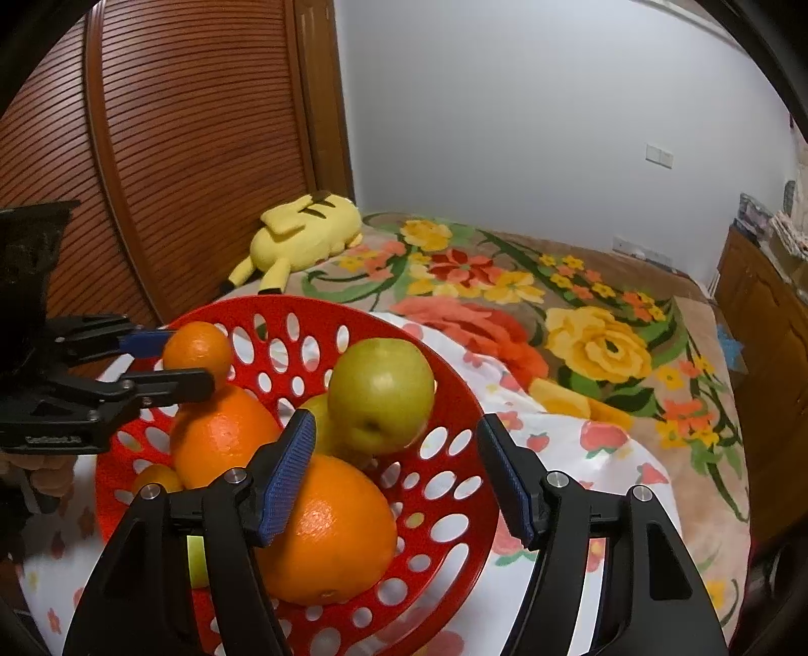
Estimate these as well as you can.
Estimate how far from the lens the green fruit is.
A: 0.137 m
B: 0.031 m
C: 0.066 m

A

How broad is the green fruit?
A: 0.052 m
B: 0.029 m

A

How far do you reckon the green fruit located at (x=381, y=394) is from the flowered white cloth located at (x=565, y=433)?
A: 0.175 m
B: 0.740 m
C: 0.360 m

C

